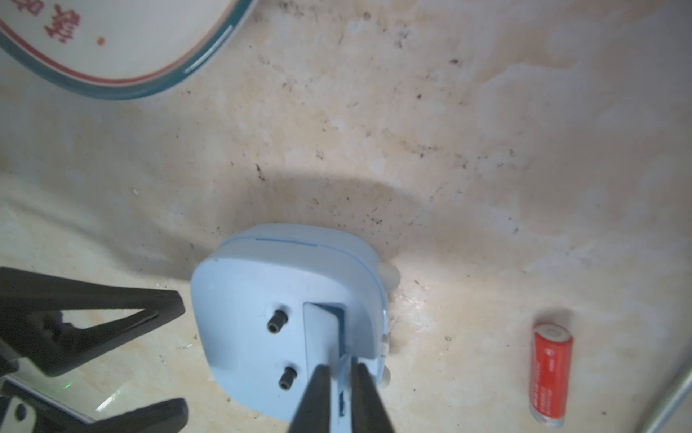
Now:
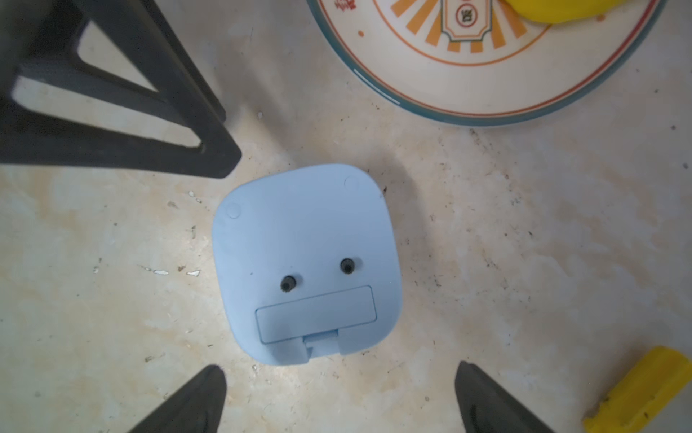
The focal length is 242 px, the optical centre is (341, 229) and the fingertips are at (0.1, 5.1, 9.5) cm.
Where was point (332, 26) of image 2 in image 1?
[81, 77]
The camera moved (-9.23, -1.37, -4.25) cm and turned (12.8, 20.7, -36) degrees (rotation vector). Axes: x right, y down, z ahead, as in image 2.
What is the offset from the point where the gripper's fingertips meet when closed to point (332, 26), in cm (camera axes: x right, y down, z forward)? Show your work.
Same point in image 1: (81, 77)
Lens distortion: small
With the camera's turn undone = (81, 77) rotated by (-12.8, -20.7, 36) degrees = (88, -79)
Disparity in x = 88 - 332 = -244 px
Pixels from centre = 88 - 341 = -253 px
Depth = (focal length * move right - pixels from centre * move ahead) / disparity = (242 * (-9.23) - (-253) * (-4.25)) / (-244) = (-2233.66 - 1075.25) / (-244) = -3308.91 / (-244) = 13.6 cm
Right of the camera: about -0.5 cm
Down from the camera: about -10.7 cm
Offset = (right, down, depth) - fingertips = (-0.5, -10.7, 13.6) - (0.1, 5.1, 9.5) = (-0.6, -15.8, 4.1) cm
Between the fingers? no
